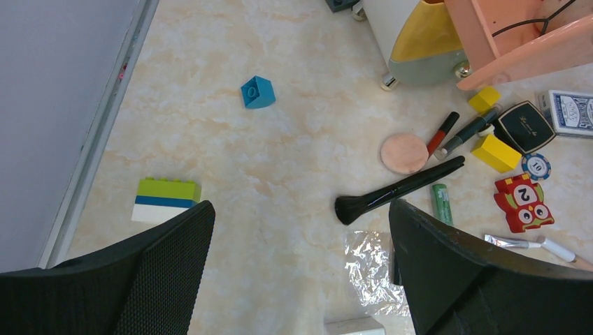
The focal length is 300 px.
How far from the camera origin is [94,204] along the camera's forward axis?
0.365m

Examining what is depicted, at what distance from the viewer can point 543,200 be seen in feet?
1.253

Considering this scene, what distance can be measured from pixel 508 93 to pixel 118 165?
1.811 feet

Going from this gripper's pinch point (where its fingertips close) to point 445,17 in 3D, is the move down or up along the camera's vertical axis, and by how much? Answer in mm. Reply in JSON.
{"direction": "up", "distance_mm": 158}

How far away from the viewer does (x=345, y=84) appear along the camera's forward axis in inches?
16.96

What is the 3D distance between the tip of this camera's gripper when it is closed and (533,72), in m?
0.223

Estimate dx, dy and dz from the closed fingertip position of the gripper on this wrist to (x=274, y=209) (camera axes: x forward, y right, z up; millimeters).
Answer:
(228, -34, -32)

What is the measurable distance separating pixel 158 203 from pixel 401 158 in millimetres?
300

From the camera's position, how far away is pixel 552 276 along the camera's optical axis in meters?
0.054

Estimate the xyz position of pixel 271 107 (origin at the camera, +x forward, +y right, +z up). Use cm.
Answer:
(41.4, -4.1, 8.3)

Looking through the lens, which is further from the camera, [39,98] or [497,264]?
[39,98]

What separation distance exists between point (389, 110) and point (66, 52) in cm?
42.5

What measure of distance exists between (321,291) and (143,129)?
1.003ft

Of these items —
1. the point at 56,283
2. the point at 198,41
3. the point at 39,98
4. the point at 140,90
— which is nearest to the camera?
the point at 56,283

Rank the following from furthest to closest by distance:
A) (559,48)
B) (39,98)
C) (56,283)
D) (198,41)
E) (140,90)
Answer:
(198,41), (140,90), (39,98), (559,48), (56,283)

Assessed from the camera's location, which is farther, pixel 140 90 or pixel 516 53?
pixel 140 90

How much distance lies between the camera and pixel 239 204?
376 mm

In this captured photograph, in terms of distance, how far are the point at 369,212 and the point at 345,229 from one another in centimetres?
3.9

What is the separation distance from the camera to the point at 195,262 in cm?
12.3

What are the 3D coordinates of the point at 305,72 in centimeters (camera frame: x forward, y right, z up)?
(43.2, 0.6, 13.7)

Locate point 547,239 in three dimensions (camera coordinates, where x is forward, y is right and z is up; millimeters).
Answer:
(376, 309, -90)

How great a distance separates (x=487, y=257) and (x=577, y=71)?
22.28 inches

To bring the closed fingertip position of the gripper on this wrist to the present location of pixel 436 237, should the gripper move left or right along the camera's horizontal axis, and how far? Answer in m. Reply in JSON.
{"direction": "right", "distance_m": 0.044}

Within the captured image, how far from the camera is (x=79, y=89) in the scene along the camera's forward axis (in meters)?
0.405

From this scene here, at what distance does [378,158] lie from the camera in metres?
0.404

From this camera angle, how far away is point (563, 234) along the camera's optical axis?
0.390 meters

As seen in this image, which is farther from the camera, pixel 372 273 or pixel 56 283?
pixel 372 273
